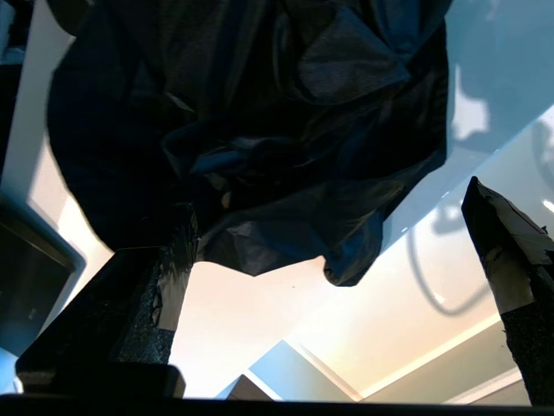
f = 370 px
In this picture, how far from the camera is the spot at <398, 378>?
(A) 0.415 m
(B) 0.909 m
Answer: (A) 0.415 m
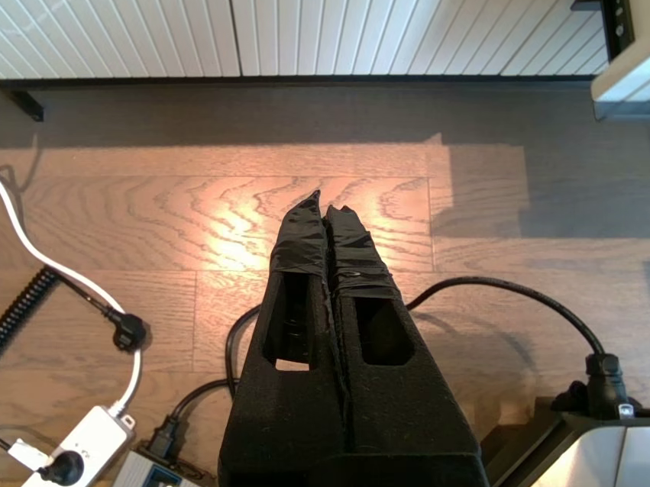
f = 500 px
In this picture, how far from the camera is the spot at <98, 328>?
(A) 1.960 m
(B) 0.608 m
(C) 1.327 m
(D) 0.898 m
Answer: (B) 0.608 m
